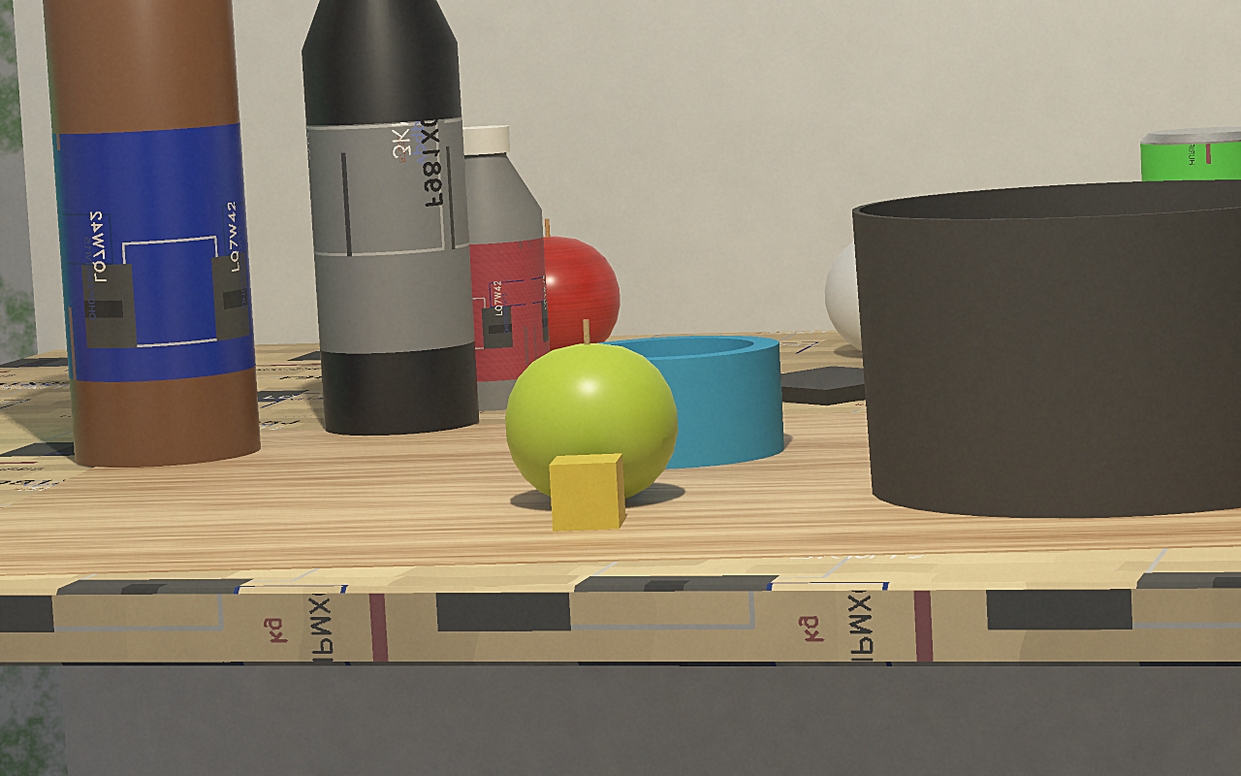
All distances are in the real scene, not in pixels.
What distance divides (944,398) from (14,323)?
8.270 ft

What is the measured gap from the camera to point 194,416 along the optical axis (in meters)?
1.696

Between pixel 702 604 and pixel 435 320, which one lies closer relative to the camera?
pixel 702 604

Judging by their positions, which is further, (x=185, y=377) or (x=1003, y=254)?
(x=185, y=377)

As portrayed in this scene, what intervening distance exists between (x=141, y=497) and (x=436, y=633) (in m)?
0.310

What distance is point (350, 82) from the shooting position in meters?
1.748

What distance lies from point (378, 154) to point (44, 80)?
0.587 metres

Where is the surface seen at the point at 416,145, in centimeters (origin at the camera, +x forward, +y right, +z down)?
(175.4, -9.8, -11.6)

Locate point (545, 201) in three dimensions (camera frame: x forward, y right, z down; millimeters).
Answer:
(2202, -45, -112)

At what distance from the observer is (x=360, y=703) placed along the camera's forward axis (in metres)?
2.274

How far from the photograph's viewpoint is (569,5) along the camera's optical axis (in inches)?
85.93

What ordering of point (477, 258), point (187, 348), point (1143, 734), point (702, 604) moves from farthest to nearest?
point (1143, 734)
point (477, 258)
point (187, 348)
point (702, 604)

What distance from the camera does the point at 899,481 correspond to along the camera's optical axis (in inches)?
57.00

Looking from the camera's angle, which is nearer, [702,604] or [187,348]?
[702,604]

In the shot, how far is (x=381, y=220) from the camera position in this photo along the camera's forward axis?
1754 mm

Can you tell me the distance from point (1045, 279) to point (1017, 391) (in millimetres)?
45

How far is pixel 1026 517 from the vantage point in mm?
1402

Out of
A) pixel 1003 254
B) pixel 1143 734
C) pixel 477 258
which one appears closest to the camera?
pixel 1003 254

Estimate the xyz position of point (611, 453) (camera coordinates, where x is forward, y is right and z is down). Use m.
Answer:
(1.468, -0.004, 0.026)

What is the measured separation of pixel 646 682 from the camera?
222.2cm

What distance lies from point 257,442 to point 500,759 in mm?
569

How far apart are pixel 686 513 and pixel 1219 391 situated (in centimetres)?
21.8

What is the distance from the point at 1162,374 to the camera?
4.543ft
